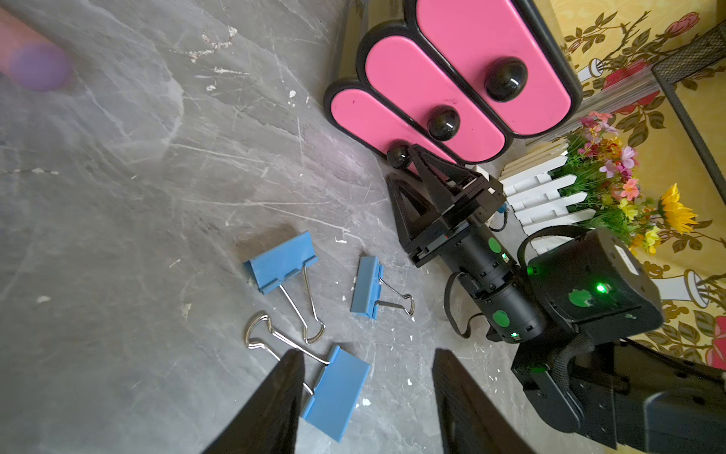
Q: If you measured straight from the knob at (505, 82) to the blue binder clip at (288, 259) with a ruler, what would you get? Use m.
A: 0.21
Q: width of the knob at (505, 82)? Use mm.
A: 27
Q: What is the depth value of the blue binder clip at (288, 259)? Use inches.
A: 8
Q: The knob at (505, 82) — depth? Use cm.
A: 19
